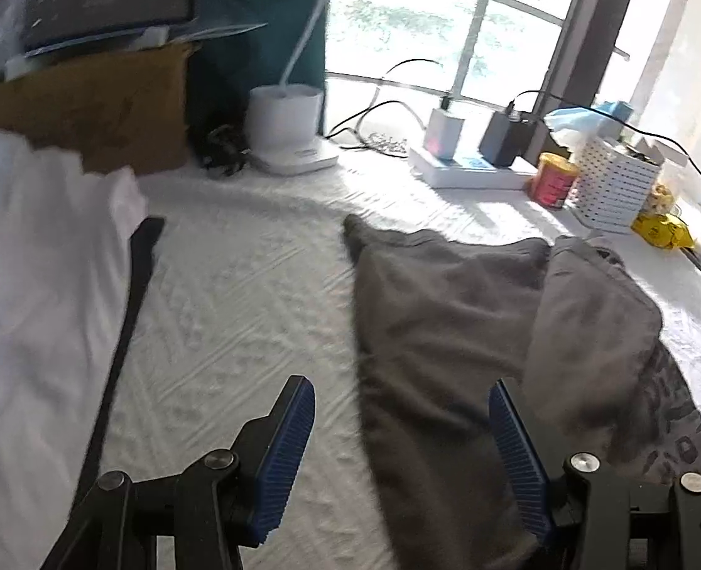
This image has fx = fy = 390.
Q1. Estimate the true distance between the surface at (x=261, y=318) and the red can at (x=556, y=181). No need to be exact.
A1. 395 millimetres

Q2. Is a white textured cover in the frame? (yes/no)
A2. yes

Q3. Locate a cardboard box and estimate the distance from the camera (millimetres).
A3. (x=92, y=118), 263 millimetres

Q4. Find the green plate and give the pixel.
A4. no green plate visible

Q5. From the camera's point of view, is the surface at (x=651, y=26) more than 600 millimetres away? (yes/no)
A5. yes

Q6. Depth estimate for the surface at (x=474, y=224), please. No need to be exact.
A6. 379 millimetres

